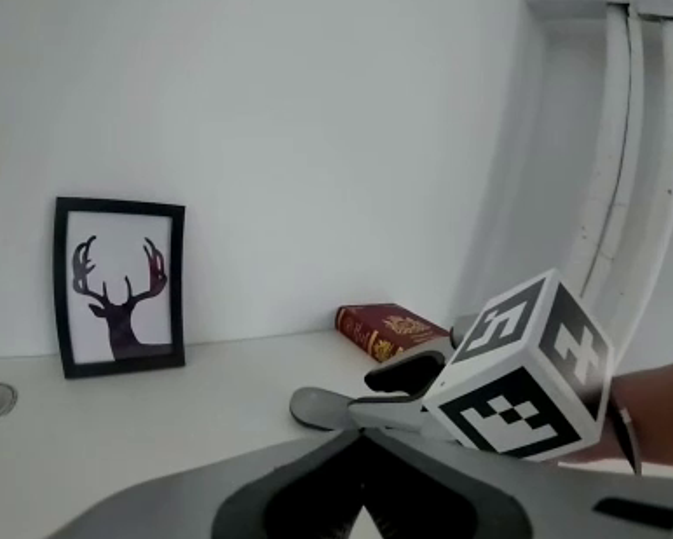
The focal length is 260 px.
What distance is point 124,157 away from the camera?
0.249 metres

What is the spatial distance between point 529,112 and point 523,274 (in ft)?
2.015

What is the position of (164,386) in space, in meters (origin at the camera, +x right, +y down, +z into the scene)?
(-0.204, 0.132, 0.262)

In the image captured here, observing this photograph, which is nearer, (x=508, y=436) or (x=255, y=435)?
(x=508, y=436)

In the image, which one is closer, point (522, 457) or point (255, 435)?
point (522, 457)

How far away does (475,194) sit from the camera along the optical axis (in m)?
0.685

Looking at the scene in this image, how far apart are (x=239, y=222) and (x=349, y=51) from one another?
12.59 inches

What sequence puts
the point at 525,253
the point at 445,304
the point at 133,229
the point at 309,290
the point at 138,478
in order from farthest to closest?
the point at 525,253, the point at 445,304, the point at 309,290, the point at 133,229, the point at 138,478

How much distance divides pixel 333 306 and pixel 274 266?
6.01 inches

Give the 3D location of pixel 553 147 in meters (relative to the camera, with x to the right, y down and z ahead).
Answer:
(0.806, -0.484, 0.774)

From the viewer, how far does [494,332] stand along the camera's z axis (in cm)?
11.9

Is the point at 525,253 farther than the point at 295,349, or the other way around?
the point at 525,253

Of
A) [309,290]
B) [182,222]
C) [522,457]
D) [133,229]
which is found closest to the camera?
[522,457]

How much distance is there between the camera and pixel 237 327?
1.302 ft

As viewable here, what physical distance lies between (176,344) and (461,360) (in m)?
0.324

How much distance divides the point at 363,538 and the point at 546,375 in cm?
19.0

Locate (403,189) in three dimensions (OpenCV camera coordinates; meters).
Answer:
(0.135, -0.166, 0.519)

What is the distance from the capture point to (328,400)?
0.959 feet

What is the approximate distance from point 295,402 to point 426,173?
1.679 feet

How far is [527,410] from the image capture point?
0.087 metres

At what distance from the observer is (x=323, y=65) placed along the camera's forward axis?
347mm

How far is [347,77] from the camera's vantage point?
0.374 metres

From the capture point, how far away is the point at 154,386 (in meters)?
0.257
